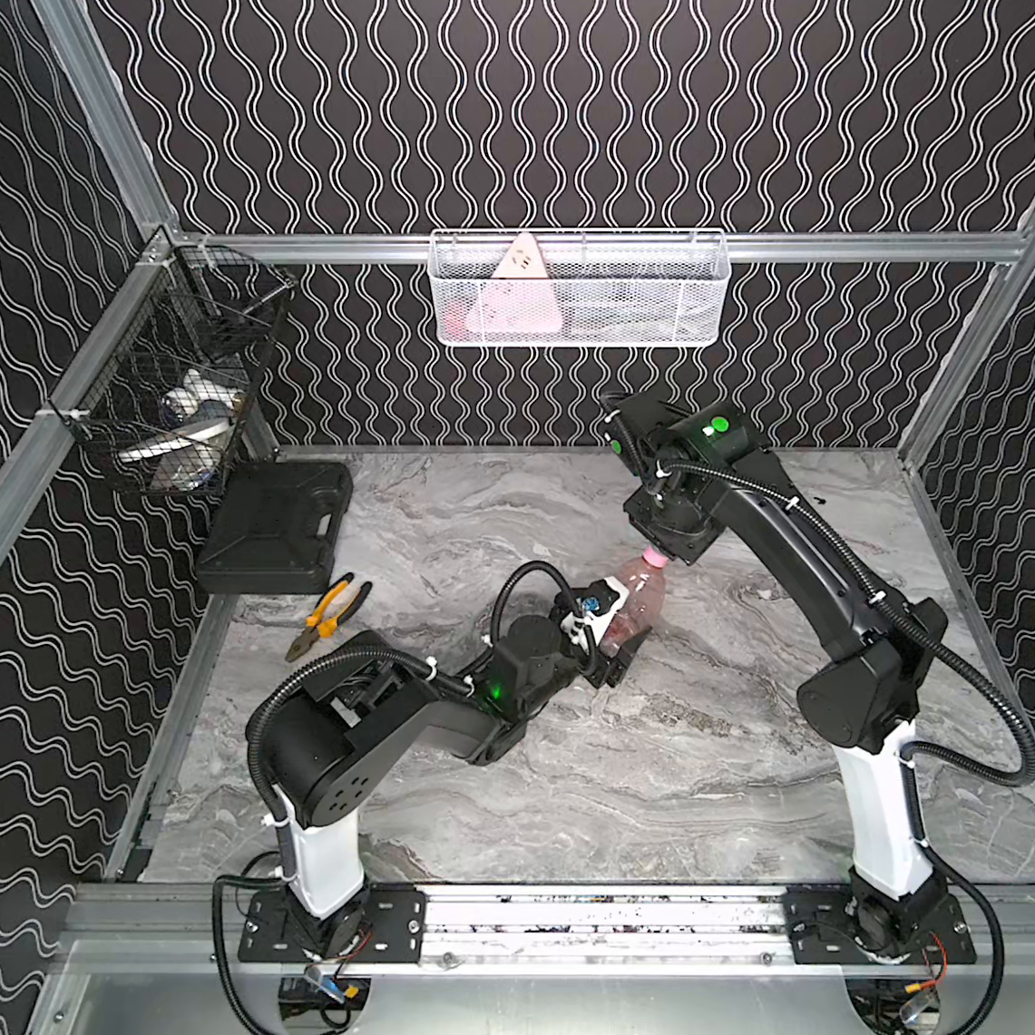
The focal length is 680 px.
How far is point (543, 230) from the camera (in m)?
0.963
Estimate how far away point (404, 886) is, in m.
0.794
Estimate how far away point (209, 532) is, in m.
1.049
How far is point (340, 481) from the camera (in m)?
1.115
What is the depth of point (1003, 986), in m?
0.688
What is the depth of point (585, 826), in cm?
83.4
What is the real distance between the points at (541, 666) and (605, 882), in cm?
29.5
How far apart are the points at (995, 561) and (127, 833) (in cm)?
127.8
